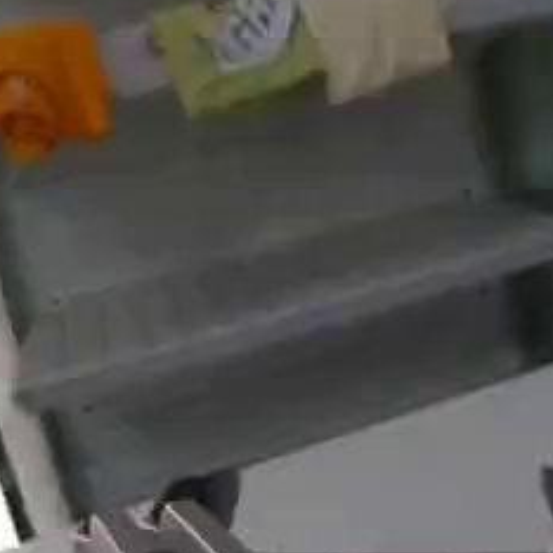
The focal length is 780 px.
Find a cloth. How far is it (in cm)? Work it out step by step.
Position in the image: (24, 76)
Endpoints: (10, 28), (45, 154)
Span in the image = √((45 − 10)² + (154 − 28)²) = 131 px
Physical span ≈ 15.0 cm
Depth = focal length × physical span / span in the image = 780 × 15.0 / 131 = 89.3 cm
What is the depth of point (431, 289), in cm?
113.7
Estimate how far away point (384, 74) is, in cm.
105.8
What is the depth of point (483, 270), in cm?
116.3
